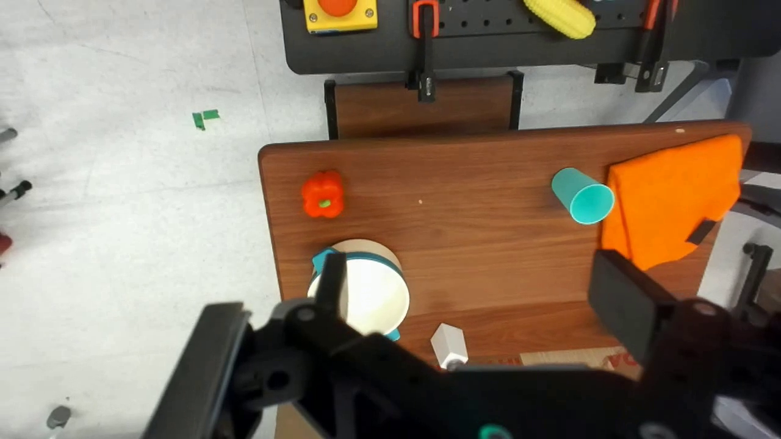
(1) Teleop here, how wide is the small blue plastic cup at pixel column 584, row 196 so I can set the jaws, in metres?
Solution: About 0.049 metres
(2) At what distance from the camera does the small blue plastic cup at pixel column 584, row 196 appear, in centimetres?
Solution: About 51.6 centimetres
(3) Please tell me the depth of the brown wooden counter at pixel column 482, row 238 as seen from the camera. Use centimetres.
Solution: About 61.0 centimetres
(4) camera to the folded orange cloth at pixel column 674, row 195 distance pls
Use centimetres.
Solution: About 60.2 centimetres
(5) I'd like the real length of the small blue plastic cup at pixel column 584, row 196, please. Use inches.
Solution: About 3.1 inches
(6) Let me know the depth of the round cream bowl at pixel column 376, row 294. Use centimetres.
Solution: About 57.7 centimetres
